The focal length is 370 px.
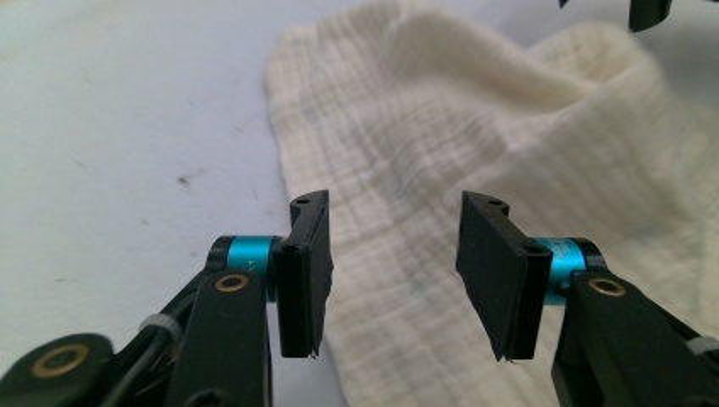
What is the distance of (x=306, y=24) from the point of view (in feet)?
0.864

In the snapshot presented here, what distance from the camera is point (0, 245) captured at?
16.5 centimetres

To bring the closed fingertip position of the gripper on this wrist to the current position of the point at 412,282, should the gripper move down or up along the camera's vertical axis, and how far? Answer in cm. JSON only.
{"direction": "down", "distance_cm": 2.6}

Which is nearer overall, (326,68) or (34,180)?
(34,180)

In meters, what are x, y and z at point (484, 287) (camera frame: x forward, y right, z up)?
(0.087, 0.029, -0.020)

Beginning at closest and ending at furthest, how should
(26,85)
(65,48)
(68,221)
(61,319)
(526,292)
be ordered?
(526,292), (61,319), (68,221), (26,85), (65,48)

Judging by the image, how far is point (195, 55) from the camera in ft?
0.800

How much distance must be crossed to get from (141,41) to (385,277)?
236 millimetres

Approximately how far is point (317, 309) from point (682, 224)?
0.178m

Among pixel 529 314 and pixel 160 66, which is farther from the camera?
pixel 160 66

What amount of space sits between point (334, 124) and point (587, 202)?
132 mm

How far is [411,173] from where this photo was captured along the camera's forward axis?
0.186 meters

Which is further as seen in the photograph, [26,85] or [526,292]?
[26,85]

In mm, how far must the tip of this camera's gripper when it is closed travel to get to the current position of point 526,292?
49

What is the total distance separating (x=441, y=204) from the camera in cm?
17.7

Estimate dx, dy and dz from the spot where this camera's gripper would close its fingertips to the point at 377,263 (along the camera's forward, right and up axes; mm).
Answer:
(48, -2, -19)

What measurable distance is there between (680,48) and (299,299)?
1.056 ft

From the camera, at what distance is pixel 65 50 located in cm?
24.7

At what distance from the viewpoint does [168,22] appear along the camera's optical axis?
266 millimetres

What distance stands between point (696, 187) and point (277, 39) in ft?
0.848

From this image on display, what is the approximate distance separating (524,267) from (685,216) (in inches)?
5.97

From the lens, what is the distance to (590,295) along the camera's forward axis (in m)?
0.065

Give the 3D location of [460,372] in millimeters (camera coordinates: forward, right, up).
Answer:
(138, 38, -63)

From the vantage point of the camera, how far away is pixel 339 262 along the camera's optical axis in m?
0.162

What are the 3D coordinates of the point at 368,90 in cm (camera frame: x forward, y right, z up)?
(22.1, 0.5, 6.8)

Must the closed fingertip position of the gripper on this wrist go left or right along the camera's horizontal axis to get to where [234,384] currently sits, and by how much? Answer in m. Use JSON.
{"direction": "left", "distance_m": 0.026}

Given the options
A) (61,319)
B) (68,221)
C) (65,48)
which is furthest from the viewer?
(65,48)
